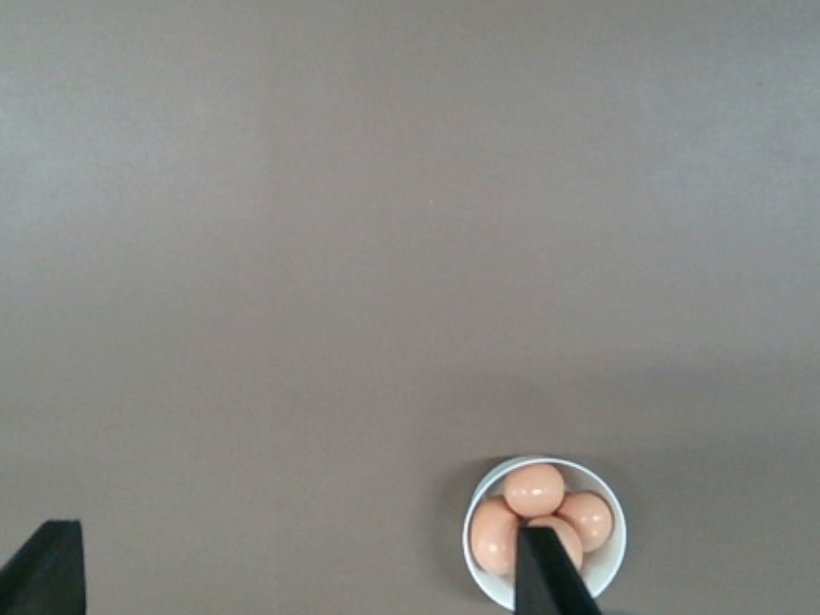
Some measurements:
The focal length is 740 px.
To aim directly at the white bowl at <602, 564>, the end effector must shift, in its own camera frame, down.
The gap between the jaw tips and the orange-brown egg at <495, 526> is about 0.40 meters.
Relative to the gripper, the white bowl is on the right.
The approach depth from the fingertips to the white bowl is about 0.34 meters.
